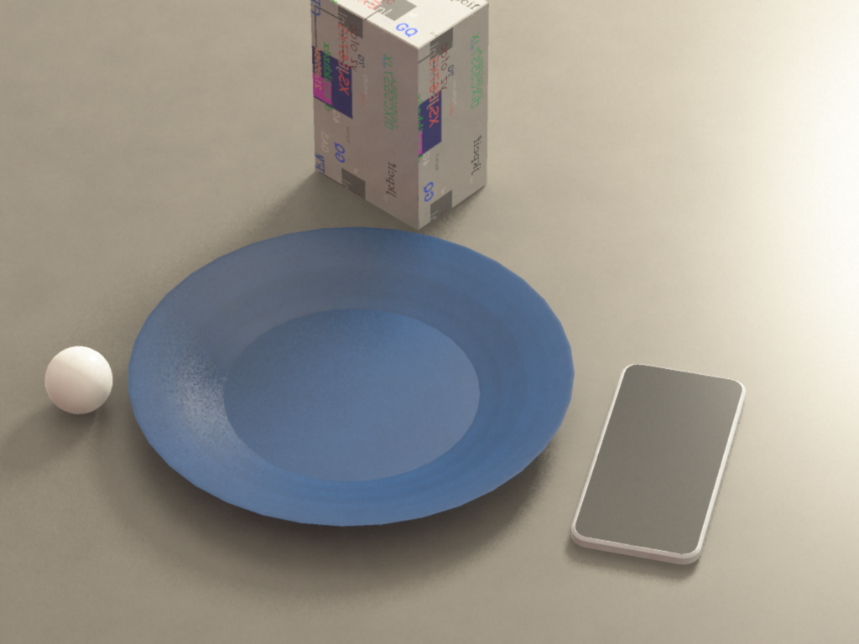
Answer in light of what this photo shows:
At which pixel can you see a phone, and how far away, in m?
(658, 464), 2.212 m

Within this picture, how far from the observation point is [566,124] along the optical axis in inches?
97.03

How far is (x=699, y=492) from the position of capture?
2194 millimetres

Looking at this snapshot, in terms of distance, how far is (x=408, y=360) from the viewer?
2.29m

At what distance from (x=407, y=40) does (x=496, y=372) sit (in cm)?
20.8

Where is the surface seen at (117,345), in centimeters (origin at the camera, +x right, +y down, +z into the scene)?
(-18.9, 1.4, 230.3)

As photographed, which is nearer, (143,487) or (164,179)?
(143,487)

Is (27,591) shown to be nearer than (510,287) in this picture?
Yes

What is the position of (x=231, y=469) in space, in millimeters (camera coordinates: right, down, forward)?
(-115, 85, 2204)

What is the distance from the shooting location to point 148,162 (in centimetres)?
243.6

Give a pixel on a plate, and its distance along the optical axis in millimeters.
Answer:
(351, 376), 2276 millimeters

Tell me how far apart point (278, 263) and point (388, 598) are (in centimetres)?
28.1

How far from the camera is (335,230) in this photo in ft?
7.71

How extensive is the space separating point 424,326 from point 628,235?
0.16 m

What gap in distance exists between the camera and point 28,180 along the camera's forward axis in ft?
7.95

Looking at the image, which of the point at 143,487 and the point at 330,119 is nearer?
the point at 143,487

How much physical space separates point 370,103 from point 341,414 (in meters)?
0.21

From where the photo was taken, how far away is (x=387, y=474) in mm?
2212

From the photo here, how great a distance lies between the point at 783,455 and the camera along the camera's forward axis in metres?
2.23
